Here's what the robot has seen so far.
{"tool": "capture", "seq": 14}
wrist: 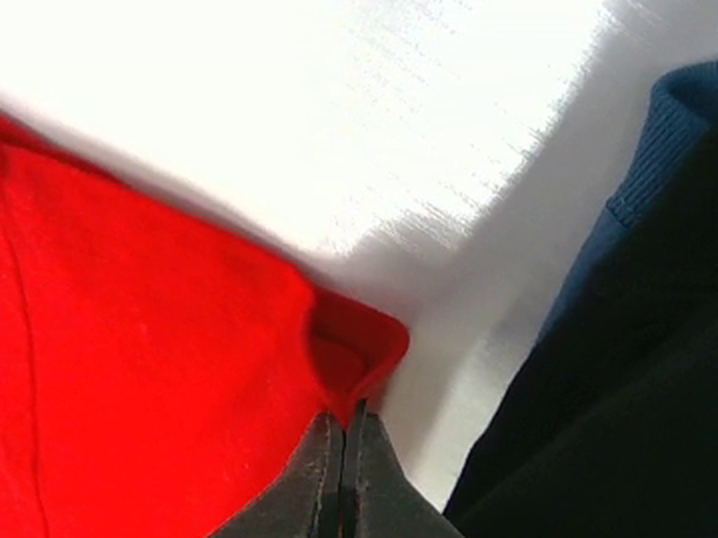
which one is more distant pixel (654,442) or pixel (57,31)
pixel (57,31)

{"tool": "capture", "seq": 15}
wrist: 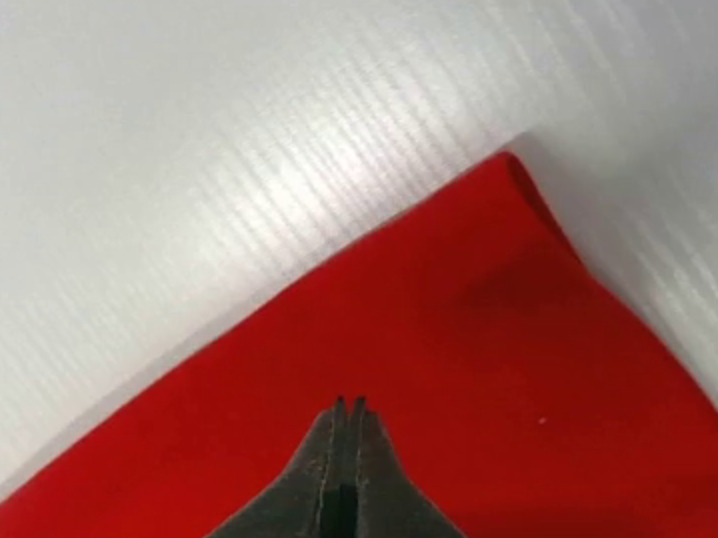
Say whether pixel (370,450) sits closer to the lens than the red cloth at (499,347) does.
yep

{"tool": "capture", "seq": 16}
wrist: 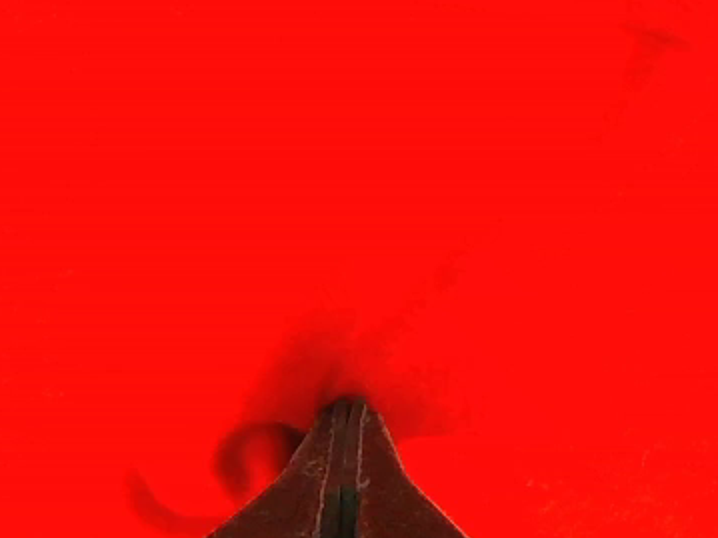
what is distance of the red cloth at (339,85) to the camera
135 millimeters

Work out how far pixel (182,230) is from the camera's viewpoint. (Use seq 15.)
198 millimeters

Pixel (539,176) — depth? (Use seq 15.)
164 millimeters

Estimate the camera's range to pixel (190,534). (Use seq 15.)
230 millimeters

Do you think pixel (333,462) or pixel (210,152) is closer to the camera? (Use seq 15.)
pixel (333,462)

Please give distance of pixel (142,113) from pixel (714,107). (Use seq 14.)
109 millimeters

